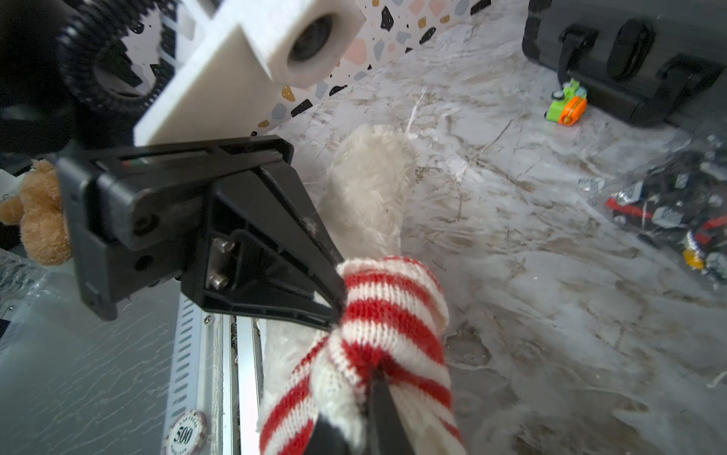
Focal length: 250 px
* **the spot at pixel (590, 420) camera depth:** 17.5 cm.
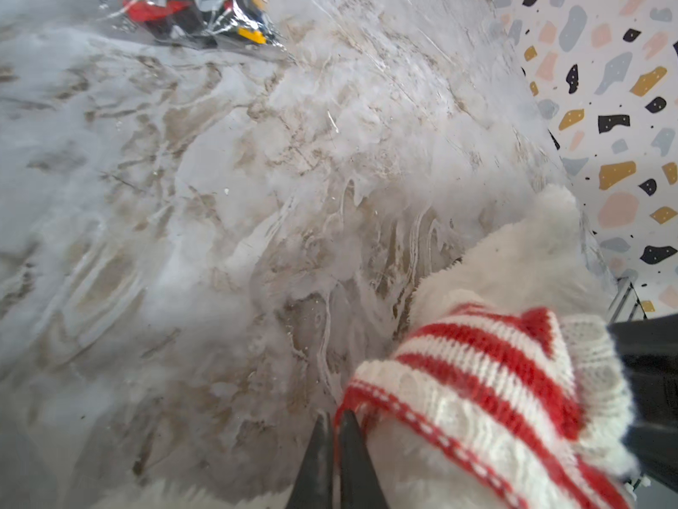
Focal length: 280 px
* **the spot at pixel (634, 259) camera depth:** 54.0 cm.
